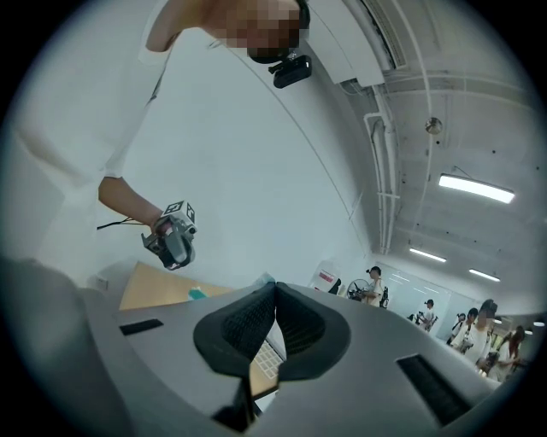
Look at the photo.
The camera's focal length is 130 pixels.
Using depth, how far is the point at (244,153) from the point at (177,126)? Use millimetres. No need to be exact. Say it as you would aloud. Four hundred forty-two millimetres
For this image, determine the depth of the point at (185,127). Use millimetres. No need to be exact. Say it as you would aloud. Five hundred forty-four millimetres
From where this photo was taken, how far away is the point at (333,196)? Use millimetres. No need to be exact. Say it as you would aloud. One thousand five hundred seventy-seven millimetres
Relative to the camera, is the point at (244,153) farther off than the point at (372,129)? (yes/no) No
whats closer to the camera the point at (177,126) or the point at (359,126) The point at (177,126)
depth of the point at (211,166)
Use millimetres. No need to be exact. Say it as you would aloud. Six hundred ninety-three millimetres
